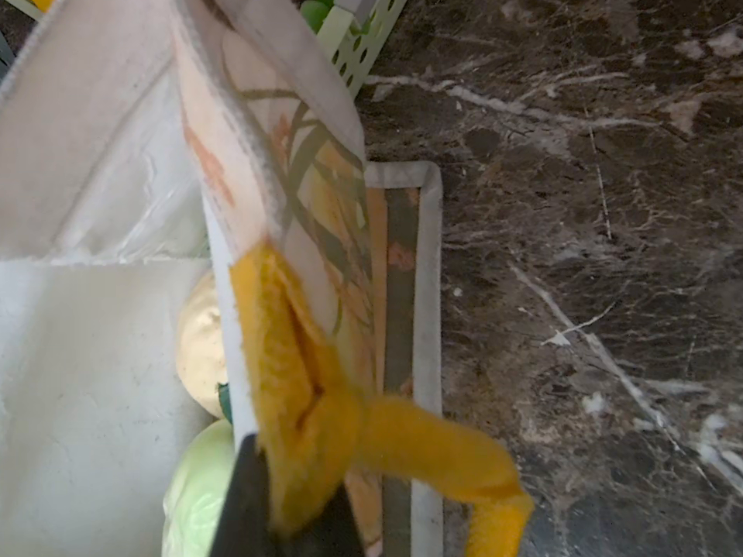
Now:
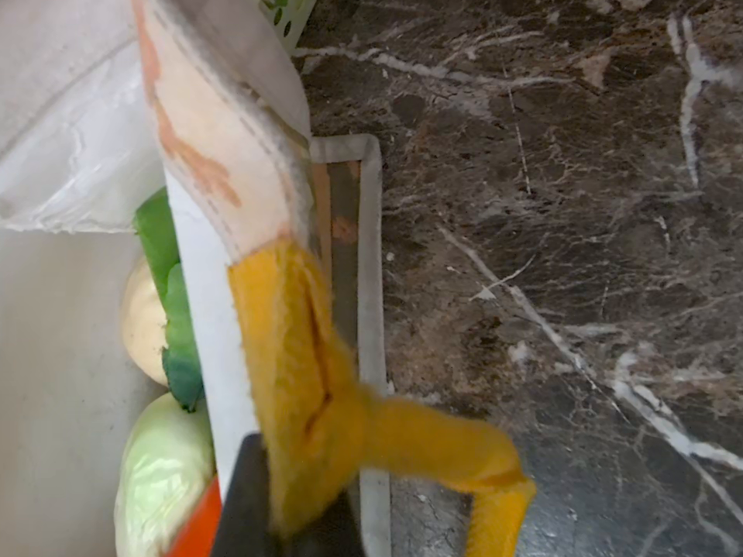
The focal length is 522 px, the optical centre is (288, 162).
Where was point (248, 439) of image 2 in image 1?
on the gripper
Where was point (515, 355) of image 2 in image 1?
[590, 407]
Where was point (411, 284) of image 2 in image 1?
[479, 322]
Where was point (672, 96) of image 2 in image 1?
out of view
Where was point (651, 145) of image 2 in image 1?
out of view
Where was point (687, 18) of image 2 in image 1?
out of view
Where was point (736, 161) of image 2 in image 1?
out of view
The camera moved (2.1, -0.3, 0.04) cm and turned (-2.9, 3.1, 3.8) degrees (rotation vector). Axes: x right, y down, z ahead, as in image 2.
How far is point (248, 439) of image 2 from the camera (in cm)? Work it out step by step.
In image 1: it moves with the camera, so can't triangulate
Estimated depth ≈ 8.8 cm
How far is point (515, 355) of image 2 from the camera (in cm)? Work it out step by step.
In image 1: (590, 407)
Lens distortion: small, but non-square pixels can throw off triangulation
Estimated depth ≈ 23.4 cm
